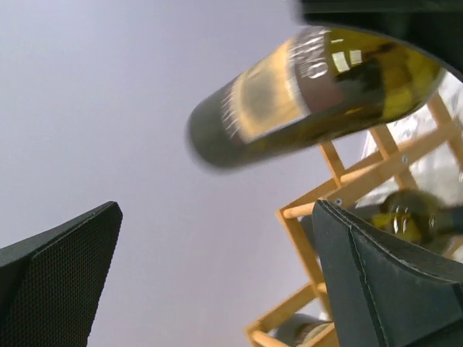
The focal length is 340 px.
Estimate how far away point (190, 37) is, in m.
0.690
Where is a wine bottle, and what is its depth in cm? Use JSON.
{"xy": [342, 81], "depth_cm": 18.1}
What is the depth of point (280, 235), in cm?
67.8
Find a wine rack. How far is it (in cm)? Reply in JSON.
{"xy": [356, 179], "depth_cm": 35.2}
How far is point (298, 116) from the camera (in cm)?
20.7
